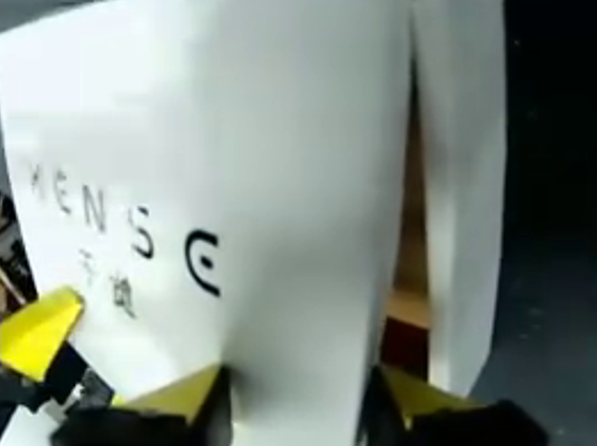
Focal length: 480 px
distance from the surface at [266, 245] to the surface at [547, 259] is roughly 0.09 m
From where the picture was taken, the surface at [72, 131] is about 0.13 m away.
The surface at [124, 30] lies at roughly 0.10 m from the camera.
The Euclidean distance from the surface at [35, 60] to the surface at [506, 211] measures 0.16 m.
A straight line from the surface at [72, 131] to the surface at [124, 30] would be 0.05 m long.
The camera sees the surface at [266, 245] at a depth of 0.09 m.
